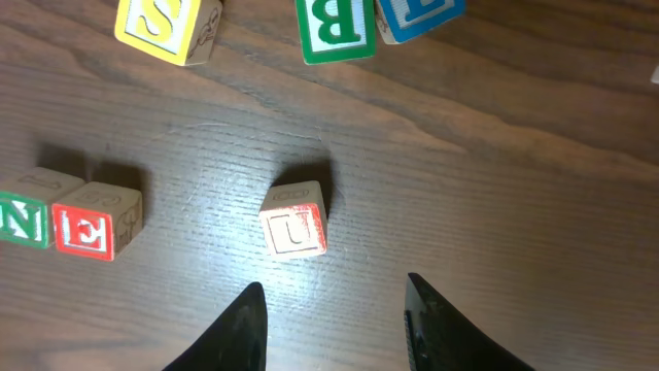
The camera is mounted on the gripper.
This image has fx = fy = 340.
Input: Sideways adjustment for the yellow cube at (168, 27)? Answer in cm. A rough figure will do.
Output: 6 centimetres left, roughly.
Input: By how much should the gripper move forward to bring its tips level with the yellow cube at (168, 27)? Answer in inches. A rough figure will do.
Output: 3 inches from the fingertips.
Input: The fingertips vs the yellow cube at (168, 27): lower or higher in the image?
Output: The fingertips are lower in the image.
